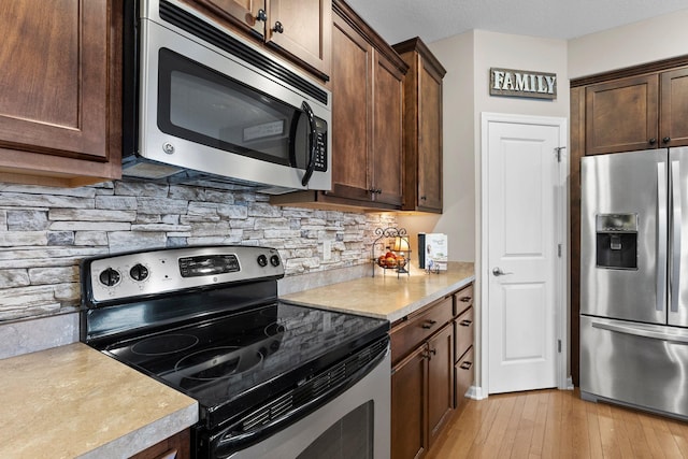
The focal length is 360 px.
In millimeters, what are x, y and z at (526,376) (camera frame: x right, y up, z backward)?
(1396, -1129, -2750)

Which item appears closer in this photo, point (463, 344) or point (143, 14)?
point (143, 14)

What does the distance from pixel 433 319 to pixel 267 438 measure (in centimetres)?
126

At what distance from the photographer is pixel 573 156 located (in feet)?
9.32

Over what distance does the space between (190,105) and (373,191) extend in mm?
1211

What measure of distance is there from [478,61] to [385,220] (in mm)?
1411

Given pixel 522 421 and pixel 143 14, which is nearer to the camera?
pixel 143 14

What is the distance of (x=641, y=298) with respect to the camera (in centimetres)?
238

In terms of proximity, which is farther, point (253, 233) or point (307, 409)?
point (253, 233)

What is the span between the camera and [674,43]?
251cm

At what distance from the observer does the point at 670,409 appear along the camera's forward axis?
2287 millimetres

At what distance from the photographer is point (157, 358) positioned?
3.13 ft

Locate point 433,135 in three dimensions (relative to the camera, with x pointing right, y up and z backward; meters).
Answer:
(0.67, 0.70, -2.70)

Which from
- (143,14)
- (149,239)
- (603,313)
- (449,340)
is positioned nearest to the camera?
(143,14)

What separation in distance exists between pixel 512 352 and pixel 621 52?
2.39 meters

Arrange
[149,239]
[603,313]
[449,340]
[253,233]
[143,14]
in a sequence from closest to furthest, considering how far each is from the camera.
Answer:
[143,14]
[149,239]
[253,233]
[449,340]
[603,313]

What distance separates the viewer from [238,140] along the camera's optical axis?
3.72 ft

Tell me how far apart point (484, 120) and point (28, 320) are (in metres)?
2.80

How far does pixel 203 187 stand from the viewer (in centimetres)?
143

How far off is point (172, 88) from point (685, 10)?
11.1ft

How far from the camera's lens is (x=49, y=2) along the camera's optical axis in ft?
2.50

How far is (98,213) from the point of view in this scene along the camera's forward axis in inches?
44.4

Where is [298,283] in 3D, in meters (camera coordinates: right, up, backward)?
(-0.24, -0.28, -1.87)
